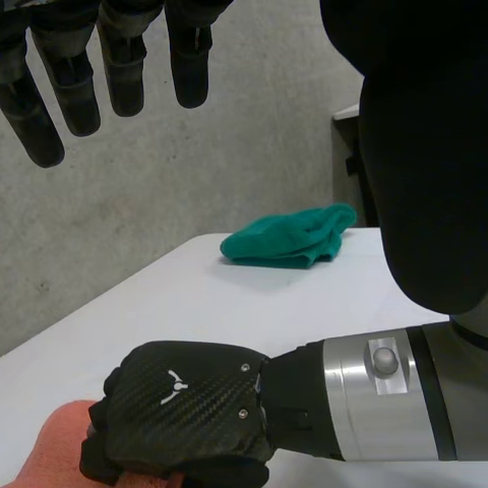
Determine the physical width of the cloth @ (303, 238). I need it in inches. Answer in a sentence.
The true width of the cloth @ (303, 238) is 3.6 in.
